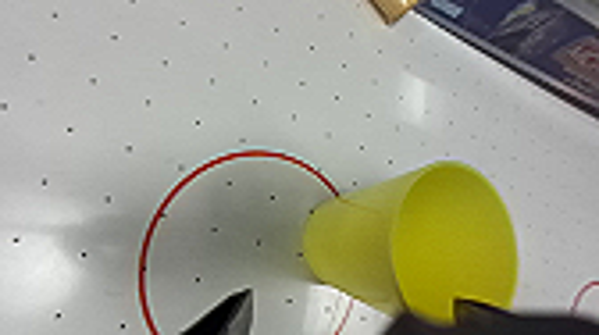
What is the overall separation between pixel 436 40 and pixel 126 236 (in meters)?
0.26

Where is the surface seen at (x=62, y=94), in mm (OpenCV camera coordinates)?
(-108, -34, 148)

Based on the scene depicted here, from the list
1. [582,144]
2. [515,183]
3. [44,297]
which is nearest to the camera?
[44,297]

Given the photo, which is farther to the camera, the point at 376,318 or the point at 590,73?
the point at 590,73

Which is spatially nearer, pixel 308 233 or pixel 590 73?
pixel 308 233

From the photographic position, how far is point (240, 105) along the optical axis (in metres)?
0.18

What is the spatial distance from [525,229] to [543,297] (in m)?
0.06

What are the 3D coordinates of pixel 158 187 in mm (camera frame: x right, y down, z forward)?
(-69, 10, 158)

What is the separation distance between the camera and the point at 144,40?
0.547 ft

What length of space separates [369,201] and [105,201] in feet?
0.39

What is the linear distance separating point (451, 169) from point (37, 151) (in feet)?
0.60

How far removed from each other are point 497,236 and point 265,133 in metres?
0.13

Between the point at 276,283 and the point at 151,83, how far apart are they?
0.12m

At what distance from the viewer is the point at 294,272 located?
180mm

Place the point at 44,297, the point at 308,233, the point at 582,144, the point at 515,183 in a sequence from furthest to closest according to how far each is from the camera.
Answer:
the point at 582,144, the point at 515,183, the point at 308,233, the point at 44,297

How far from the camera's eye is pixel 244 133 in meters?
0.18

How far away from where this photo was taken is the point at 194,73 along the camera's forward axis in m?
0.17

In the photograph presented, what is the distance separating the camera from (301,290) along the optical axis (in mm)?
179

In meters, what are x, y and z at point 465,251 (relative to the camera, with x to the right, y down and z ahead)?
(0.079, 0.040, 0.154)

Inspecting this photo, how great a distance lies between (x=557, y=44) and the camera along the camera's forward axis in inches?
10.15

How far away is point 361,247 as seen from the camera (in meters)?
0.13

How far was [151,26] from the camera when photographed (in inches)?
6.68

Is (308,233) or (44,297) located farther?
(308,233)
